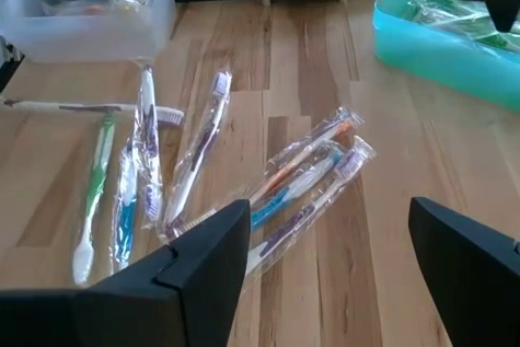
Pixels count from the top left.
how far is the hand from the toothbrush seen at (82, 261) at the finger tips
25.7 centimeters
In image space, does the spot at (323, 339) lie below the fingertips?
yes
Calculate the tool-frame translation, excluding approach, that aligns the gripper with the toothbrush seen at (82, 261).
left by 18.4 centimeters, then down by 12.3 centimeters
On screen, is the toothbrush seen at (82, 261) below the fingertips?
yes
